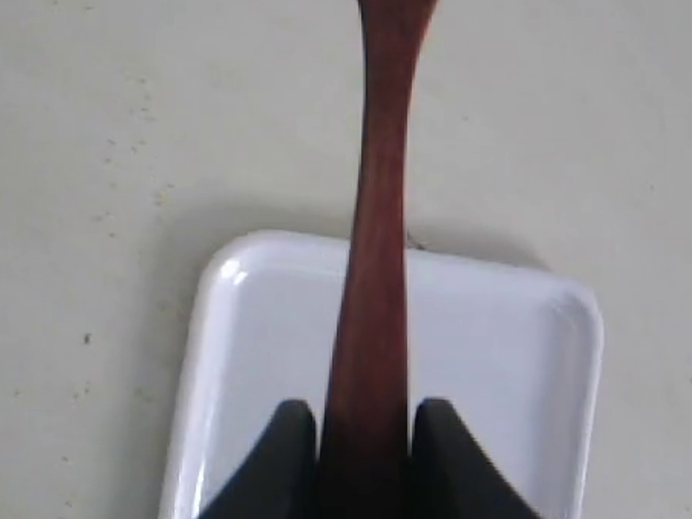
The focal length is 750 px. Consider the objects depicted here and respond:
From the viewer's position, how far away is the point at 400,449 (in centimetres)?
10.4

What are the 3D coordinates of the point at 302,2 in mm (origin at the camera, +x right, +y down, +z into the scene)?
(-20, -116, 343)

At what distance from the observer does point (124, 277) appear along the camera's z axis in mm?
326

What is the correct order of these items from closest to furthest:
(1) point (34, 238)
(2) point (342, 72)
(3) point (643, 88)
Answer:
(1) point (34, 238), (2) point (342, 72), (3) point (643, 88)

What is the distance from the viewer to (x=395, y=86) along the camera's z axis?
0.115 metres

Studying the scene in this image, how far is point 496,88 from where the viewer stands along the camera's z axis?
365 mm

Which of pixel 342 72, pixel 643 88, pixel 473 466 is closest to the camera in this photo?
pixel 473 466

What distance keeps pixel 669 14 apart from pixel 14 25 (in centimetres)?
31.3

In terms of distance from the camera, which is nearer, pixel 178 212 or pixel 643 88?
pixel 178 212

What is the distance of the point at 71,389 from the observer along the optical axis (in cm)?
32.2

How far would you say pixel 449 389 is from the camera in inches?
14.16

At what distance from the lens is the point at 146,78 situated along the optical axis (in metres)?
0.327

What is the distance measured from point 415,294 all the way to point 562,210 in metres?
0.088

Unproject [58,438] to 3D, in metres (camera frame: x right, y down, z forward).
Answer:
(-0.119, 0.075, 0.321)

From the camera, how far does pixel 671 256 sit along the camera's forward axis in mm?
388

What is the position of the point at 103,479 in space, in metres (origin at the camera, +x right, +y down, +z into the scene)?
(-0.102, 0.093, 0.325)

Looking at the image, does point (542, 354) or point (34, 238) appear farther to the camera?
point (542, 354)

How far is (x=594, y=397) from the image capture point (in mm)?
367

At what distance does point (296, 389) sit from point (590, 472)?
0.156 metres

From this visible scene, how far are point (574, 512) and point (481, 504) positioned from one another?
309 mm

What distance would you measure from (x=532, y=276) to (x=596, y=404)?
76 mm

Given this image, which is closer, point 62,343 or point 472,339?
point 62,343

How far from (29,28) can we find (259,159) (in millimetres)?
107
